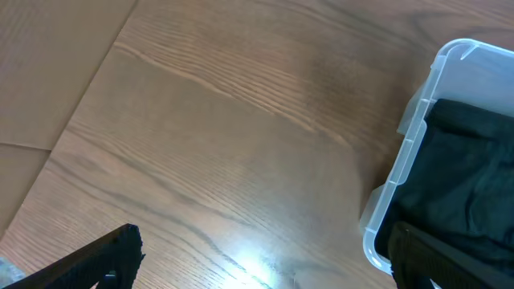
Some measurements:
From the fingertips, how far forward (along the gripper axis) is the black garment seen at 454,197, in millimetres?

Close to 203 mm.

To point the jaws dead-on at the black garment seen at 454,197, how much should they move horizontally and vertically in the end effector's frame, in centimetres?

Move 25.6 cm to the right and 13.9 cm down.

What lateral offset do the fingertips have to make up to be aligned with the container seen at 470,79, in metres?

That's 0.287 m to the right.

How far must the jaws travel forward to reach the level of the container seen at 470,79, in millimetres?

283 mm forward.

